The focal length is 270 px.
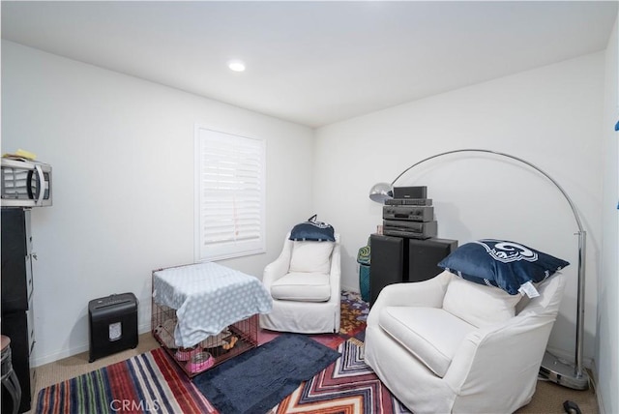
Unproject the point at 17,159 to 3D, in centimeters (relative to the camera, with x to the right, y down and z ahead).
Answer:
(-188, -31, 171)

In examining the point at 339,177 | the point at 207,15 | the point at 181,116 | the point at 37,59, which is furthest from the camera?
the point at 339,177

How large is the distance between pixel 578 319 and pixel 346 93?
268 cm

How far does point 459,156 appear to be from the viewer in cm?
272

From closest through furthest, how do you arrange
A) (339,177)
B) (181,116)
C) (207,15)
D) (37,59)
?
1. (207,15)
2. (37,59)
3. (181,116)
4. (339,177)

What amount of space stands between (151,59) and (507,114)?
3.12 meters

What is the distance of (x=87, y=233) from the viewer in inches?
88.8

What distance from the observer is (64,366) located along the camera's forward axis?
6.76 feet

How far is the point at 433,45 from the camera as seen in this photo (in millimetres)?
1967

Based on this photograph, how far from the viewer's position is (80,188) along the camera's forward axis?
2.22 metres

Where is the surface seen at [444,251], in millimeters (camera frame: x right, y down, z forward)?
(1227, 400, 2422)

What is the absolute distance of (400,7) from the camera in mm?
1577

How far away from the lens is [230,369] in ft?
6.65

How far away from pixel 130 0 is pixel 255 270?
2.81m

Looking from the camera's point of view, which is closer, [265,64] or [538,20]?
[538,20]

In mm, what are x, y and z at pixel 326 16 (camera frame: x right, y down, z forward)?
(106, -1189, 1667)

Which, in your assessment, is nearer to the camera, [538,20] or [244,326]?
[538,20]

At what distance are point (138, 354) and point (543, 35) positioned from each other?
389cm

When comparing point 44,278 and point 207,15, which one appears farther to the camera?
point 44,278

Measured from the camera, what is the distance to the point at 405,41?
1909mm

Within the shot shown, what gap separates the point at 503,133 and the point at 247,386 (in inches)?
118

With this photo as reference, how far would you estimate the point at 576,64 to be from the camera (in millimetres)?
2113

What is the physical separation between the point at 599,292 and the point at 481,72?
1.98 m
